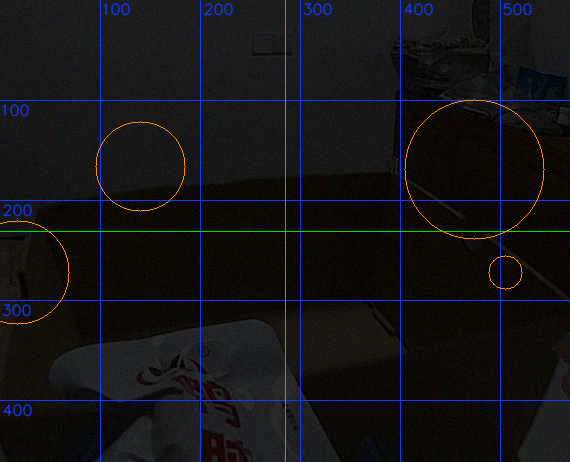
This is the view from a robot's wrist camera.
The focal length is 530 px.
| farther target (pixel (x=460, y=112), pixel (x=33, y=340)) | Pixel (x=460, y=112) |
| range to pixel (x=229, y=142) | 214.7 centimeters |
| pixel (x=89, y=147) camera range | 194.2 centimeters |
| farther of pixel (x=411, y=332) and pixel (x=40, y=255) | Pixel (x=411, y=332) |
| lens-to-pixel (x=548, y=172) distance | 152.0 centimeters |
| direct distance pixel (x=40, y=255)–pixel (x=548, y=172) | 156.5 centimeters |
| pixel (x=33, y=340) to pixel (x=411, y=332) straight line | 29.3 centimeters |
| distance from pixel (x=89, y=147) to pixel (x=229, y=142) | 56.6 centimeters |
